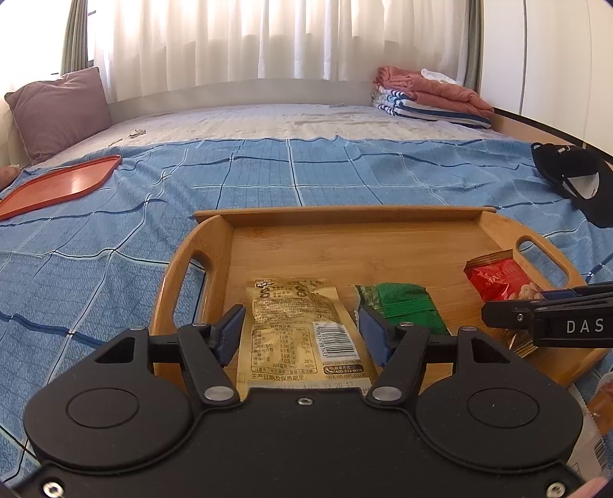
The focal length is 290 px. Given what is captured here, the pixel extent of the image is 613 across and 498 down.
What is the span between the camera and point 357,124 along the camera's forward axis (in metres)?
0.915

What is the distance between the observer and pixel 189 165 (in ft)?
1.571

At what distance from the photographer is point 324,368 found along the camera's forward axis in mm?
146

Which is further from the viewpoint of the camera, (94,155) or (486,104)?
(486,104)

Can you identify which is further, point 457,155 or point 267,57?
point 267,57

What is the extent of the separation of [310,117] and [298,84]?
51.3cm

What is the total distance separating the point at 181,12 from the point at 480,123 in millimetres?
1638

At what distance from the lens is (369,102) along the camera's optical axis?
1.461 m

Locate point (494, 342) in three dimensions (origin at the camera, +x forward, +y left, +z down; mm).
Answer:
(78, -65, 35)

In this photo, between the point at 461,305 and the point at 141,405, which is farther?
the point at 461,305

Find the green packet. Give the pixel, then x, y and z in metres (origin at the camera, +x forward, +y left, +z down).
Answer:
[402, 306], at (0.176, -0.063, 0.043)

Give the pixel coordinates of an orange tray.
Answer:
[57, 188]

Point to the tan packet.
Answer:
(302, 329)

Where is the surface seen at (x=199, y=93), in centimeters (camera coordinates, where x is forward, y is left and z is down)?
(130.3, 56.1, -78.4)

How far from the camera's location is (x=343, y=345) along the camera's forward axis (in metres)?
0.159

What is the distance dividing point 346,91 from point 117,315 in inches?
60.98

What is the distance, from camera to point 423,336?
9.1cm

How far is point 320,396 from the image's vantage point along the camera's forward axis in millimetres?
61

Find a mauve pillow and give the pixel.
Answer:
(57, 111)

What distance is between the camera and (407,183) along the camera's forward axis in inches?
17.33

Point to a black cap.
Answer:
(578, 179)

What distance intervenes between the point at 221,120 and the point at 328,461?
1.098m
